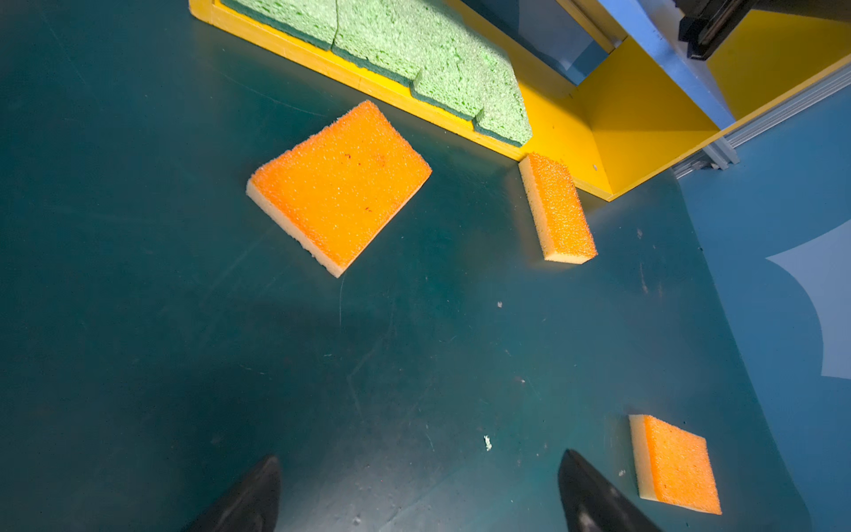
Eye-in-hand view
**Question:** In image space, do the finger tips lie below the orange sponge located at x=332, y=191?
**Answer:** yes

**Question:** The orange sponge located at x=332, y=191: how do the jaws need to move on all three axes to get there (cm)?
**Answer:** left: 5.1 centimetres, up: 5.8 centimetres and forward: 12.7 centimetres

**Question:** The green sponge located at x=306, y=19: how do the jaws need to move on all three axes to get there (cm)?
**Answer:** left: 7.3 centimetres, up: 15.2 centimetres and forward: 19.8 centimetres

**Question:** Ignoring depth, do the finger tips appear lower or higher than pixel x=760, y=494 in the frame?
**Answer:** higher

